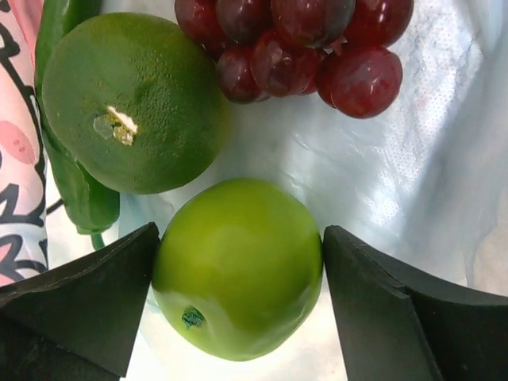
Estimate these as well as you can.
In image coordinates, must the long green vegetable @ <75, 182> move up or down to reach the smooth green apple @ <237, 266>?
down
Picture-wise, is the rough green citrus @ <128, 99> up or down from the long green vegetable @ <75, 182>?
up
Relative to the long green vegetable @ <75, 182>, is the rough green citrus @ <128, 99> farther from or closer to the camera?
closer
